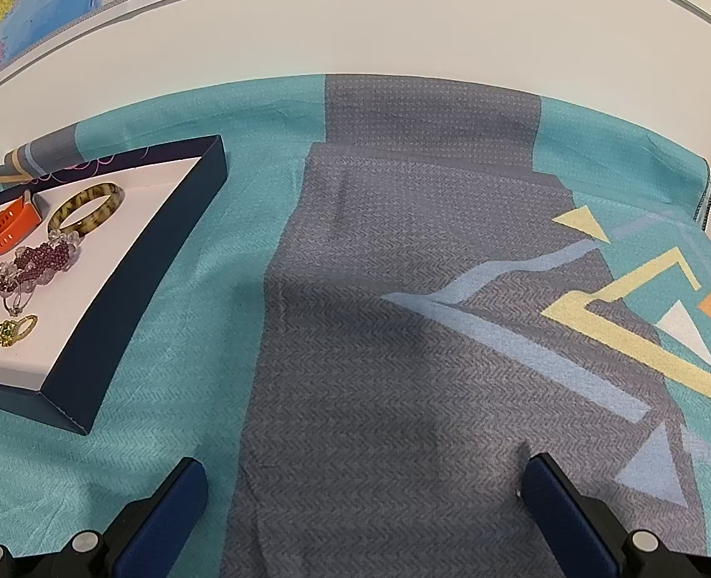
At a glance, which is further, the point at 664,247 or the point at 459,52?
the point at 459,52

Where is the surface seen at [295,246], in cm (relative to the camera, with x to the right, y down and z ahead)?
(-2.8, -2.0, 17.9)

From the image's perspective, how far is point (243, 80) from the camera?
0.919ft

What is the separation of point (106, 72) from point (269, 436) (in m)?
0.364

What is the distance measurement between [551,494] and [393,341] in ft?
0.249

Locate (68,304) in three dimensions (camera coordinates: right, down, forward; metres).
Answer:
(-0.151, 0.001, 0.163)

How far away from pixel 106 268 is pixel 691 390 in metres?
0.293

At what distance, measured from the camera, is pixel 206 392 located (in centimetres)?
12.6

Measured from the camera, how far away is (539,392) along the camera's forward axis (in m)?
0.120

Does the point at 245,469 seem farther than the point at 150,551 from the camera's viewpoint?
Yes

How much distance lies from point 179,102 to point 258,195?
16.0 centimetres

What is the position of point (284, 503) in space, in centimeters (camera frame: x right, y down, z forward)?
(-2.1, 6.1, 9.8)

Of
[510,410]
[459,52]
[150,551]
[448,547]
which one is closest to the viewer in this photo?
[150,551]

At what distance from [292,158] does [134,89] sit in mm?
202

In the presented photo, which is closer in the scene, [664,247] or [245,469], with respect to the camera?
[245,469]

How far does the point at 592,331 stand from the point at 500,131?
20.0 cm

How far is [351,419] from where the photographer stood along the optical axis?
11.8 centimetres

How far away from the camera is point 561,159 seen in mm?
276

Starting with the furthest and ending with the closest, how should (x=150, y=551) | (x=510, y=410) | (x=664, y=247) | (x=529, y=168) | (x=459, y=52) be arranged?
1. (x=529, y=168)
2. (x=459, y=52)
3. (x=664, y=247)
4. (x=510, y=410)
5. (x=150, y=551)

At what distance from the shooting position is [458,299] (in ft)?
0.493

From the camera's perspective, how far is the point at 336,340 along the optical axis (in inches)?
5.48

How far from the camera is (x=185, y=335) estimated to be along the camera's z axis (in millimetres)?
146

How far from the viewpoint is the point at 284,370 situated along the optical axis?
13.2cm
